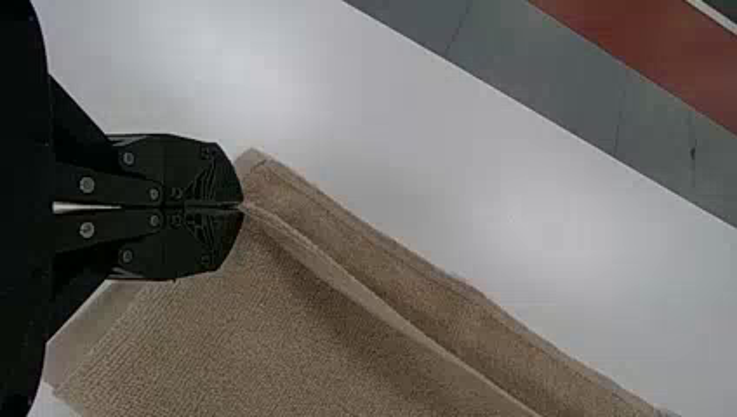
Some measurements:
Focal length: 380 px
- Compare the depth of the point at column 616, row 277 and the point at column 343, row 219; which is closer to the camera?
- The point at column 343, row 219
- If you stretched a string from the towel at pixel column 261, row 320 straight to the point at column 272, row 350, how long would it be? Answer in centimeters.
- 1.9 centimeters
- Next, the distance between the point at column 251, row 379 and the point at column 718, row 124. Answer in centimeters.
- 250.9 centimeters
- What depth does the camera see the towel at pixel column 261, row 320 at? Answer in centimeters.
- 22.8 centimeters
- The point at column 718, row 124 — depth? Answer in centimeters.
- 186.6 centimeters
